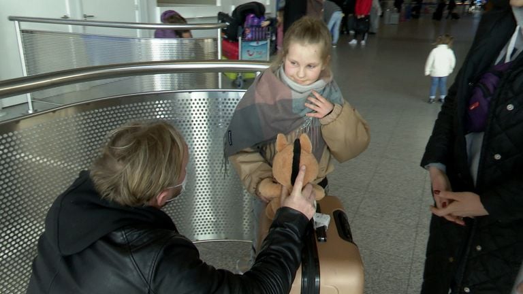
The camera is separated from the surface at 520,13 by 1.78 m.
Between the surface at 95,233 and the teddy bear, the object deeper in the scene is the teddy bear.
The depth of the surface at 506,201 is 1.76 m.
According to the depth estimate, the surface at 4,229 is 2.01 m from the camera.
